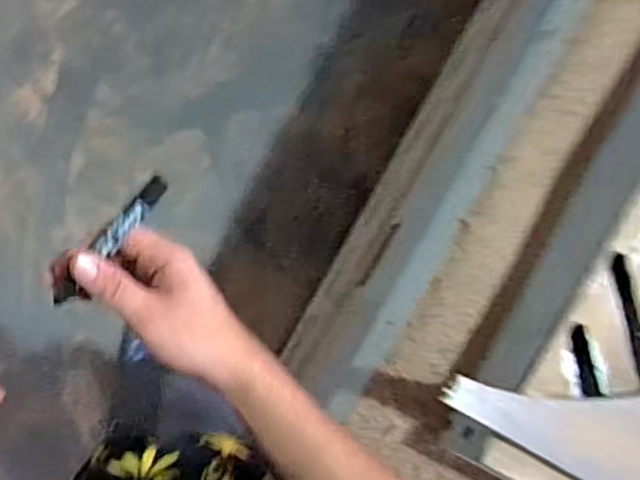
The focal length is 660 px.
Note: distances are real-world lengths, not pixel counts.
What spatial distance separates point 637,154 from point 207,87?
108.1cm

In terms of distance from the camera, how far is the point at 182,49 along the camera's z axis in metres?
1.616

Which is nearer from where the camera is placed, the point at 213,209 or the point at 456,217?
the point at 456,217

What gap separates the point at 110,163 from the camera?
145.8 centimetres

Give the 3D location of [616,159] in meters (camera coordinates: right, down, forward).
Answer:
(0.289, -0.073, 0.781)

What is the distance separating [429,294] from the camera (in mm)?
832

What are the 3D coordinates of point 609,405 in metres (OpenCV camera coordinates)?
(0.273, 0.167, 0.704)

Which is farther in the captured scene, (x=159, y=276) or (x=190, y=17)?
(x=190, y=17)

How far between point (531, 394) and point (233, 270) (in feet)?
3.449

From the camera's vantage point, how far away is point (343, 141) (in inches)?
62.87

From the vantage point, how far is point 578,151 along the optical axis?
0.826m

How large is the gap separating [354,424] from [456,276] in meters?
0.210

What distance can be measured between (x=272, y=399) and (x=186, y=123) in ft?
4.191

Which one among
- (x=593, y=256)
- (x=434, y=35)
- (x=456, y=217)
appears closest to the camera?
(x=593, y=256)

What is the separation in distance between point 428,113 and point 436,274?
1.604ft

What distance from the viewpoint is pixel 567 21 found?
2.995 feet

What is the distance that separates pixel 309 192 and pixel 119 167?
1.465ft

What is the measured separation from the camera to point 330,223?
1.602 meters

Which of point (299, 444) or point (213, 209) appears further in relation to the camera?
point (213, 209)

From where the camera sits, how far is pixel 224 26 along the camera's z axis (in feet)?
5.305

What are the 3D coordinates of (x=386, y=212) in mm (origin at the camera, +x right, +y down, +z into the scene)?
(101, -38, 1176)

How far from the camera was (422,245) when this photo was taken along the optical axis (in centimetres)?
87.0

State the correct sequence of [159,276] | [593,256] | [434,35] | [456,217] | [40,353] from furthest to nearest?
[434,35] → [40,353] → [456,217] → [593,256] → [159,276]
